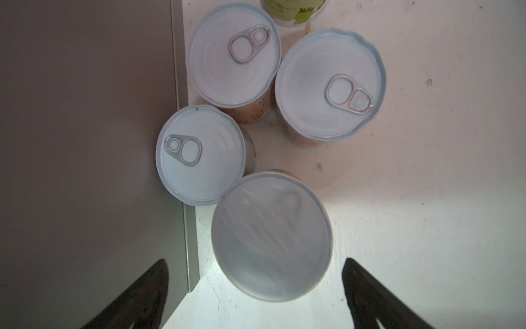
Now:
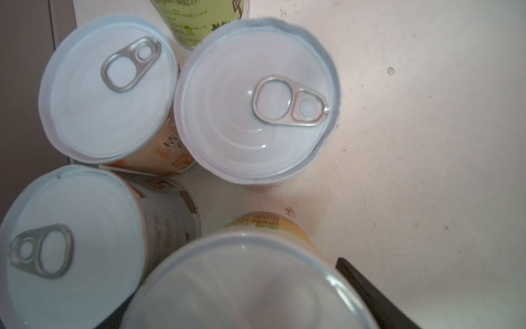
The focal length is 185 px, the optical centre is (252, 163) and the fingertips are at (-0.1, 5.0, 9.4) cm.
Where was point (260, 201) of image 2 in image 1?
[300, 155]
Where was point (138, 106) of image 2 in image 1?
[250, 75]
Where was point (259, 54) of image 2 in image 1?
[338, 56]
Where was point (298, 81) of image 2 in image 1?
[359, 83]
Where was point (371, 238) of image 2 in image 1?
[369, 197]
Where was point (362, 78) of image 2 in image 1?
[405, 82]
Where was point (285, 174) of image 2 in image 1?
[330, 139]
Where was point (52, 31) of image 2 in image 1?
out of view
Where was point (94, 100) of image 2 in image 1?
[221, 65]
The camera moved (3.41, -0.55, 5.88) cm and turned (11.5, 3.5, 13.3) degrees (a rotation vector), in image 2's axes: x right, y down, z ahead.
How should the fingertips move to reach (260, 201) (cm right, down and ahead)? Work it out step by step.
Match in image 1: (300, 155)
Lens distortion: small
With the camera's turn undone = (300, 155) rotated by (-11.5, -3.5, -13.3) degrees = (290, 182)
Shift in x = 290 - 260 = 30 px
Pixels from centre = 290 - 252 = 38 px
Depth = (focal length · move right - pixels from centre · move ahead) / shift = (185 · 3.41 - 38 · 5.88) / 30 = (630.85 - 223.44) / 30 = 407.41 / 30 = 13.6 cm
Right of the camera ≈ 0.6 cm
Down from the camera ≈ 2.6 cm
Offset = (right, down, depth) - fingertips = (0.6, 2.6, 13.6) - (-0.1, 5.0, 9.4) = (0.7, -2.4, 4.2) cm
If I closed now, would that point be between the fingertips? no
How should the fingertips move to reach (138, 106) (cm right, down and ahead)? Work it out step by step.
Match in image 1: (250, 75)
Lens distortion: small
With the camera's turn undone = (250, 75) rotated by (-11.5, -3.5, -13.3) degrees = (224, 120)
Shift in x = 224 - 138 = 86 px
Pixels from centre = 224 - 252 = -28 px
Depth = (focal length · move right - pixels from centre · move ahead) / shift = (185 · 3.41 - (-28) · 5.88) / 86 = (630.85 - (-164.64)) / 86 = 795.49 / 86 = 9.2 cm
Right of the camera ≈ -5.7 cm
Down from the camera ≈ -2.7 cm
Offset = (right, down, depth) - fingertips = (-5.7, -2.7, 9.2) - (-0.1, 5.0, 9.4) = (-5.6, -7.7, -0.2) cm
If I closed now, would that point be between the fingertips? no
